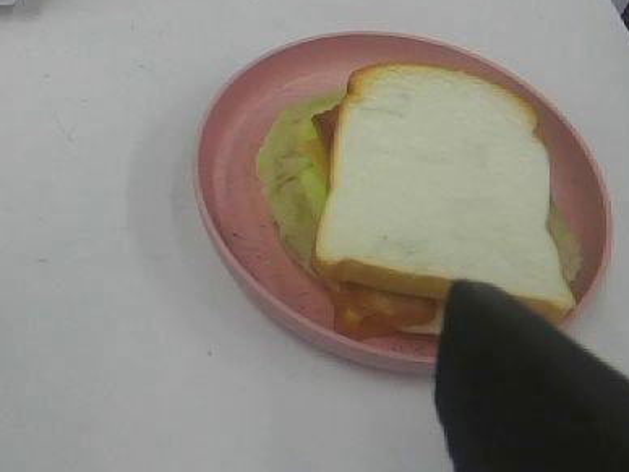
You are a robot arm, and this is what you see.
What's the lateral misalignment of the pink plate at pixel (234, 138) relative to the jaws?
(a) left: 22 millimeters (b) right: 22 millimeters
(b)
What's the lateral misalignment of the sandwich at pixel (433, 195) relative to the jaws?
(a) right: 110 millimeters (b) left: 110 millimeters
(a)
How far past the fingertips, in the pointing direction, is the pink plate at pixel (234, 138)?
(a) 506 millimeters (b) 812 millimeters (c) 197 millimeters (d) 316 millimeters
(d)
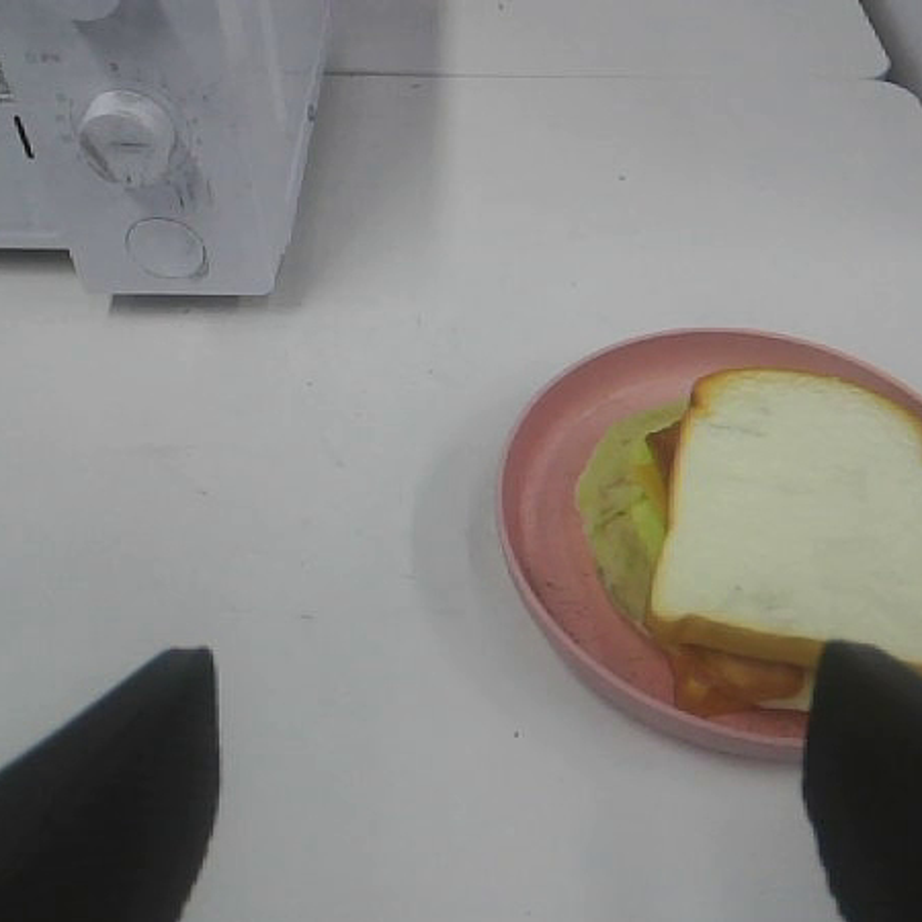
What's the lateral misalignment of the pink plate at pixel (546, 513) relative to the jaws? Roughly is fine.
Right: 20 millimeters
How far past the fingertips, in the pointing direction, is the pink plate at pixel (546, 513)?
(a) 295 millimeters (b) 193 millimeters
(a)
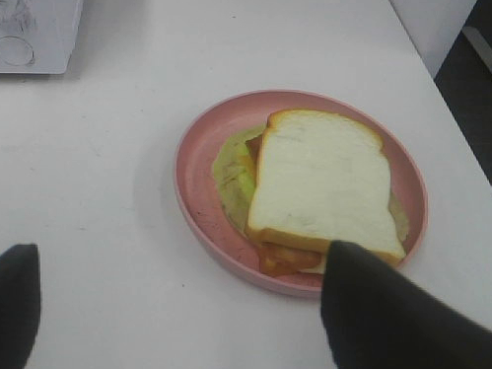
What's the lateral misalignment of the sandwich at pixel (321, 193) relative to the jaws?
(a) right: 110 millimeters (b) left: 110 millimeters
(a)
How far past the fingertips, in the pointing direction, is the pink plate at pixel (202, 180)?
(a) 170 millimeters (b) 294 millimeters
(b)
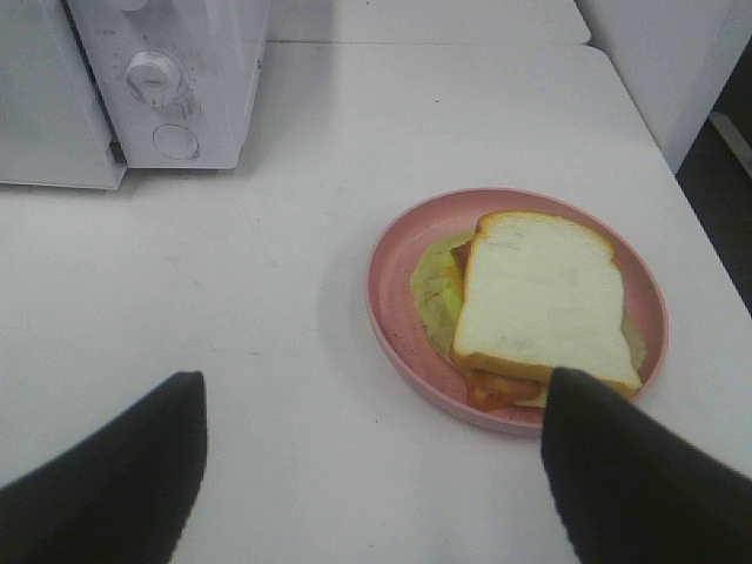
What's the lateral misalignment of the sandwich at pixel (537, 303) relative to the jaws?
(a) left: 109 millimeters (b) right: 109 millimeters
(b)
How far past the fingertips, in the pointing direction, is the sandwich at pixel (537, 303)?
(a) 133 millimeters (b) 238 millimeters
(b)
